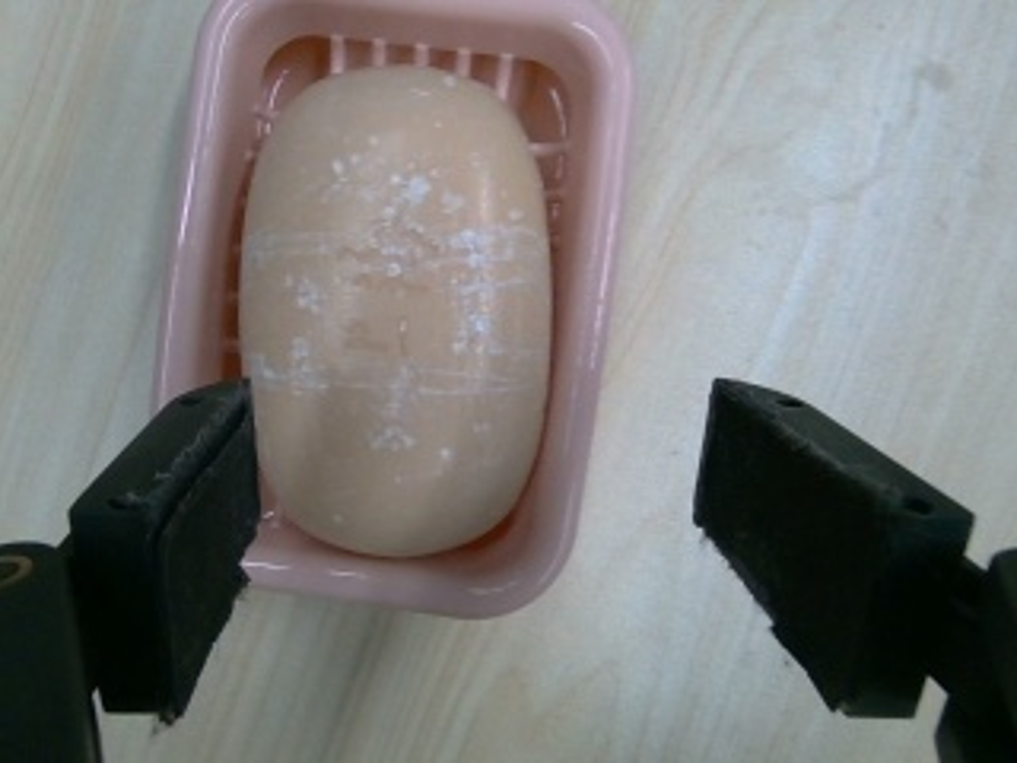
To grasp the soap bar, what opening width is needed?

2.2 inches

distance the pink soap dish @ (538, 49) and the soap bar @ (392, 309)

2.4 inches

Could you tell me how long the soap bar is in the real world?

3.5 inches

